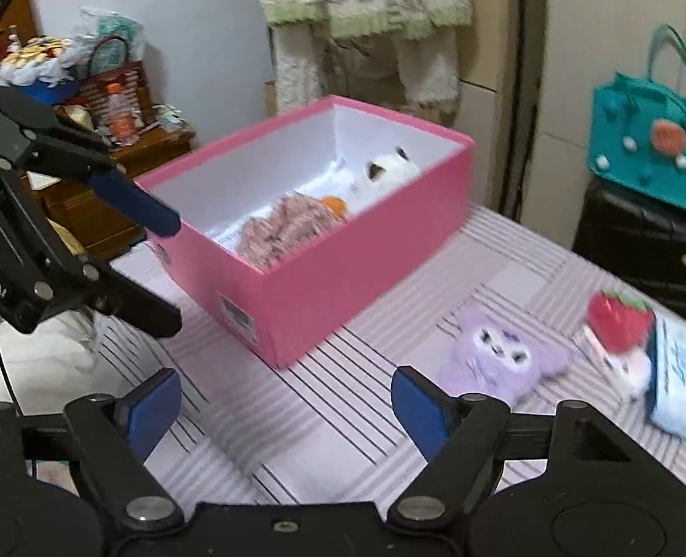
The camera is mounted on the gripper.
pixel (x=25, y=232) depth value = 0.135 m
nearest to cam (pixel (x=197, y=464)|the pink box at (x=328, y=272)) = pixel (x=197, y=464)
pixel (x=508, y=5) or pixel (x=179, y=422) farther away = pixel (x=508, y=5)
pixel (x=434, y=21) depth estimate = 1.009 m
camera-nearest of pixel (x=62, y=12) and pixel (x=244, y=356) = pixel (x=244, y=356)
Euclidean distance pixel (x=179, y=422) to the pink box at (x=328, y=272) = 0.161 m
pixel (x=25, y=232) distance from pixel (x=508, y=5) = 1.259 m
distance from pixel (x=62, y=12) to pixel (x=434, y=21) = 1.040 m
